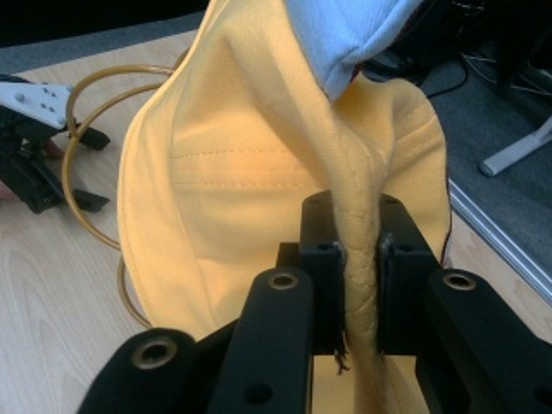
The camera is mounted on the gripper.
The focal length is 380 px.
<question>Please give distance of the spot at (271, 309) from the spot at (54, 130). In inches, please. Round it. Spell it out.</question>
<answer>sixteen inches</answer>
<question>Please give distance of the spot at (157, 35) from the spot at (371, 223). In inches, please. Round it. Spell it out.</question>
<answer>sixty-six inches</answer>
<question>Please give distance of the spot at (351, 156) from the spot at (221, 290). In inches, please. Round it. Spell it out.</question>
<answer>four inches</answer>
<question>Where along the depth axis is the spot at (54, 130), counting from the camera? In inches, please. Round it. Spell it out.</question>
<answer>fifteen inches</answer>
